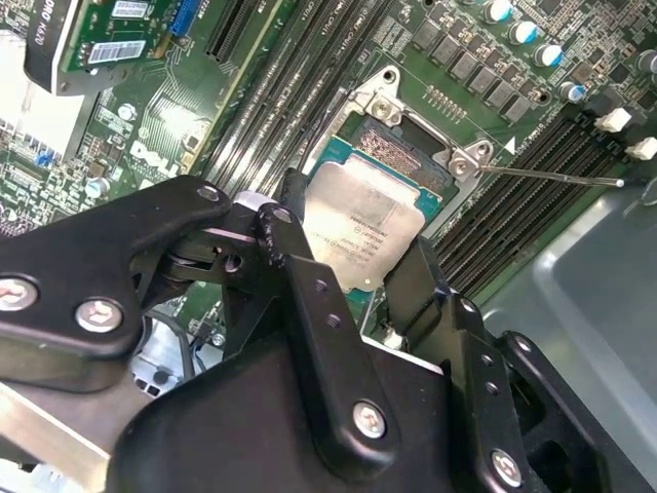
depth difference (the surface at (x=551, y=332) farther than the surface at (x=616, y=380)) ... 0.037 metres
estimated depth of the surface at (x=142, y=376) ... 0.287 metres
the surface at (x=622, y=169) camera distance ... 0.190 metres
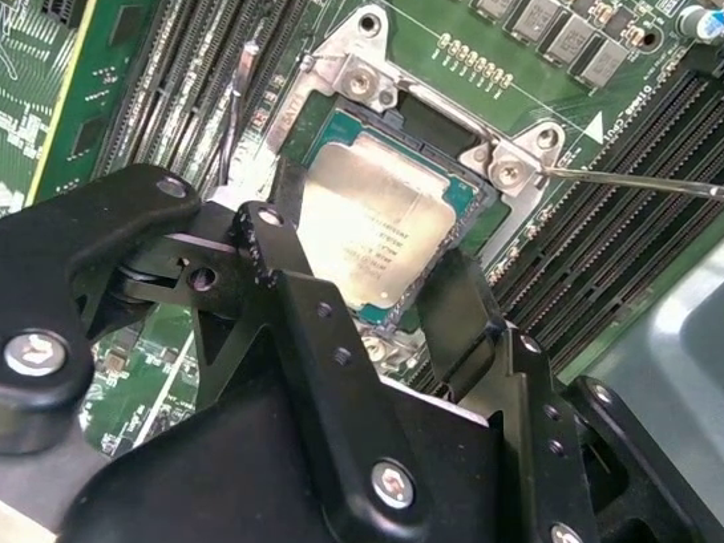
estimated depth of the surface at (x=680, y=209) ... 0.152 metres
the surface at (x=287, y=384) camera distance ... 0.076 metres
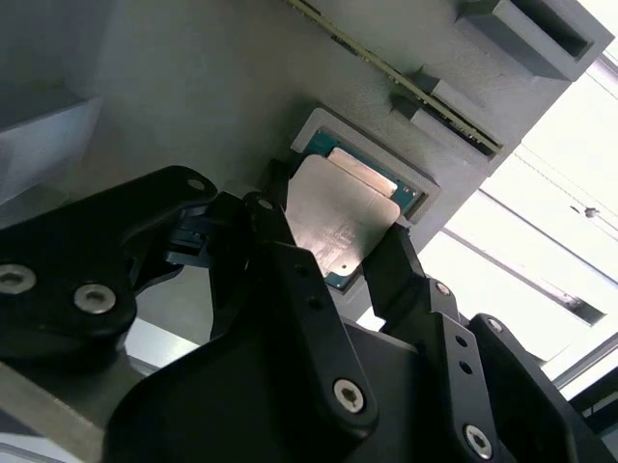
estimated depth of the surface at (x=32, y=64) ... 0.135 metres
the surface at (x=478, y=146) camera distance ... 0.124 metres
